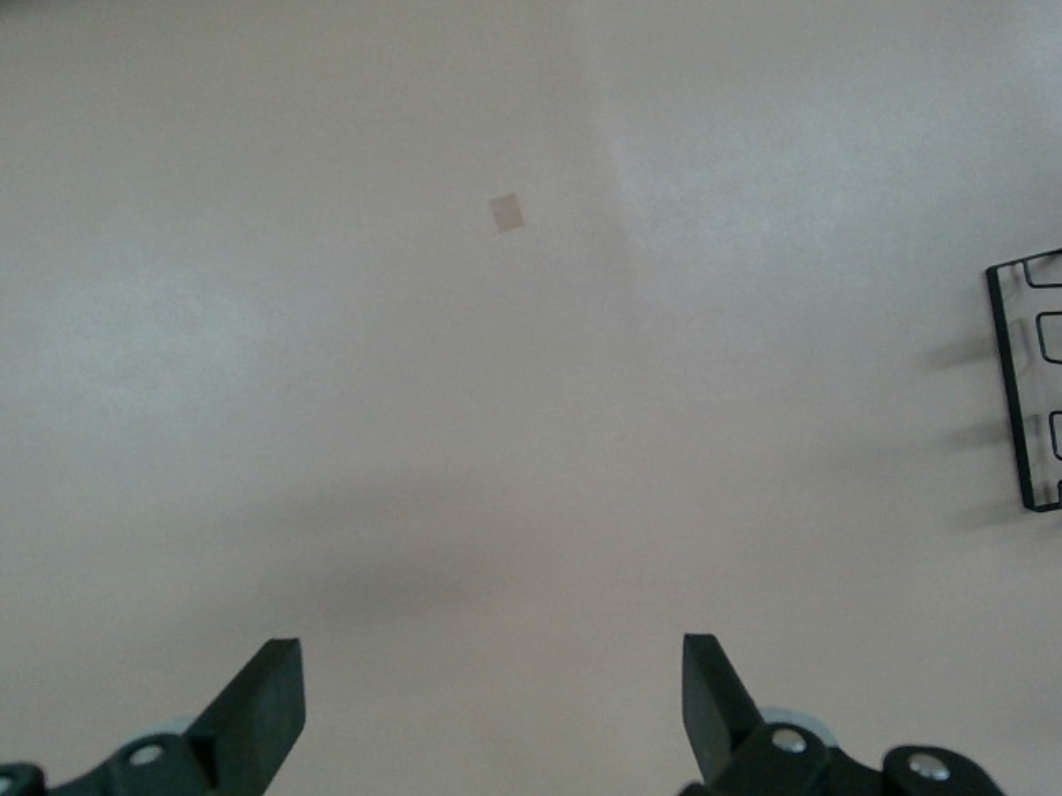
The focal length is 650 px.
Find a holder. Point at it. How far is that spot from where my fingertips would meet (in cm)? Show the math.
Where the fingertips would meet: pixel (495, 648), depth ≈ 16.4 cm
Holder: pixel (1024, 390), depth ≈ 56.9 cm
Ahead = object depth - fingertip depth = 56.9 - 16.4 = 40.5 cm
Right of the fingertips ≈ 44.7 cm
Down from the fingertips ≈ -7.5 cm
Distance = sqrt(ahead^2 + right^2 + down^2) = sqrt(40.5^2 + 44.7^2 + (-7.5)^2) = 60.8 cm
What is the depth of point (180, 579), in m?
0.607
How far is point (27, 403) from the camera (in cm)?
59.2
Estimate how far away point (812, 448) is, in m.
0.580
